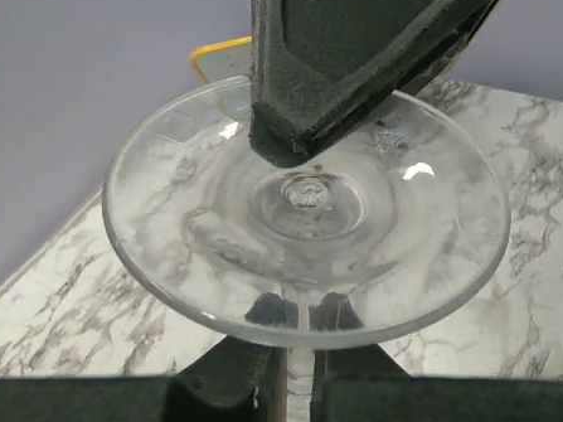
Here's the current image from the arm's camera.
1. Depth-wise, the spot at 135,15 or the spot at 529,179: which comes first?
The spot at 529,179 is nearer.
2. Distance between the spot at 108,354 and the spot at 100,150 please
They're about 13.1 in apart.
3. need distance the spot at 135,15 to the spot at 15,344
Approximately 19.3 in.
